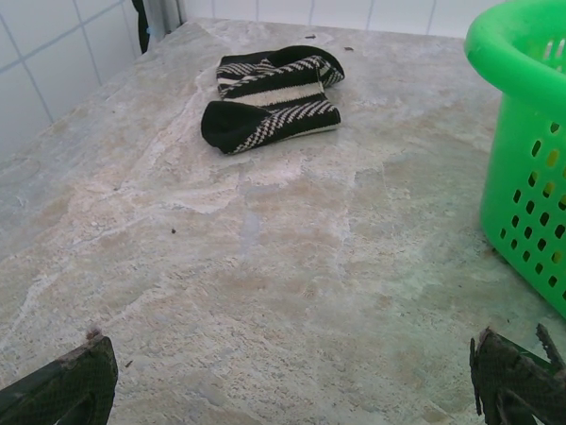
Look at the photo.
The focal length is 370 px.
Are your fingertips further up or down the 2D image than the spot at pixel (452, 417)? up
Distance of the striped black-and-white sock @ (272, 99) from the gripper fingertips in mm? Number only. 216
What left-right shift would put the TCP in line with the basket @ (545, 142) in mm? 94 right
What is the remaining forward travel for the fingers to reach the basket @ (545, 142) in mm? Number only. 67
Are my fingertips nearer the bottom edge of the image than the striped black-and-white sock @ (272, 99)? yes
